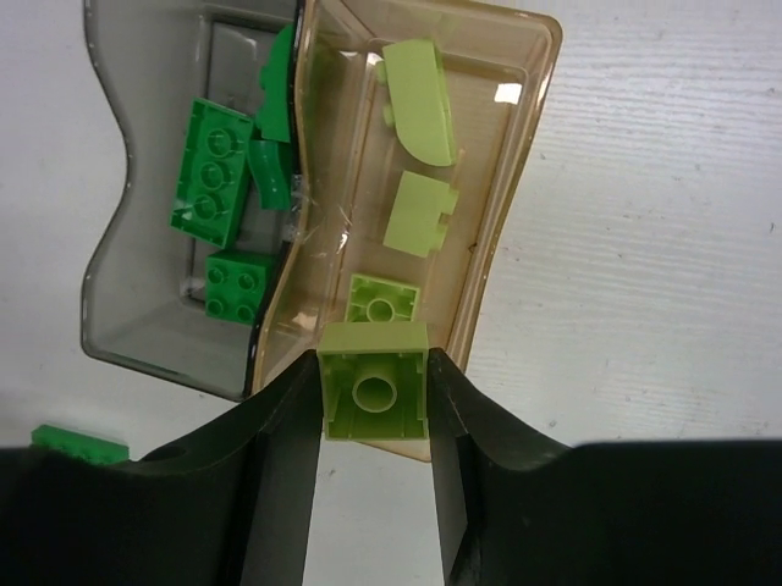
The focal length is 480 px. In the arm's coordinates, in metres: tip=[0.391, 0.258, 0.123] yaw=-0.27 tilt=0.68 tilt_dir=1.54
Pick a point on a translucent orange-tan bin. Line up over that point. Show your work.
Translucent orange-tan bin: pixel (504, 205)
Spot straight below the gripper: (376, 358)
Error right in the image ≈ 0.039 m
Error up in the image ≈ 0.043 m
Image right, in the arm's axes = (cos(yaw), sin(yaw)) = (cos(-0.27), sin(-0.27)) = (0.964, -0.267)
Image up, in the arm's axes = (-sin(yaw), cos(yaw)) = (0.267, 0.964)
Move = error right × image right + error up × image up = 0.039 × (0.964, -0.267) + 0.043 × (0.267, 0.964) = (0.049, 0.031) m
New position = tip + move = (0.391, 0.258) + (0.049, 0.031) = (0.440, 0.289) m
Distance to move = √(0.049² + 0.031²) = 0.058 m
Lined up before moving (within 0.02 m)? 0.058 ≥ 0.02, so no
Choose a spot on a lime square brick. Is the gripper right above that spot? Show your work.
Lime square brick: pixel (375, 394)
Spot straight below the gripper: (376, 358)
Error right in the image ≈ 0.001 m
Error up in the image ≈ -0.009 m
Image right, in the arm's axes = (cos(yaw), sin(yaw)) = (cos(-0.27), sin(-0.27)) = (0.964, -0.267)
Image up, in the arm's axes = (-sin(yaw), cos(yaw)) = (0.267, 0.964)
Move = error right × image right + error up × image up = 0.001 × (0.964, -0.267) + (-0.009) × (0.267, 0.964) = (-0.001, -0.009) m
New position = tip + move = (0.391, 0.258) + (-0.001, -0.009) = (0.390, 0.249) m
Distance to move = √((-0.001)² + (-0.009)²) = 0.009 m
Lined up (within 0.02 m)? 0.009 < 0.02, so yes
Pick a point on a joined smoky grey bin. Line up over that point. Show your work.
Joined smoky grey bin: pixel (122, 280)
Spot straight below the gripper: (376, 358)
Error right in the image ≈ -0.128 m
Error up in the image ≈ 0.013 m
Image right, in the arm's axes = (cos(yaw), sin(yaw)) = (cos(-0.27), sin(-0.27)) = (0.964, -0.267)
Image up, in the arm's axes = (-sin(yaw), cos(yaw)) = (0.267, 0.964)
Move = error right × image right + error up × image up = -0.128 × (0.964, -0.267) + 0.013 × (0.267, 0.964) = (-0.120, 0.047) m
New position = tip + move = (0.391, 0.258) + (-0.120, 0.047) = (0.271, 0.305) m
Distance to move = √((-0.120)² + 0.047²) = 0.129 m
Lined up before moving (within 0.02 m)? 0.129 ≥ 0.02, so no
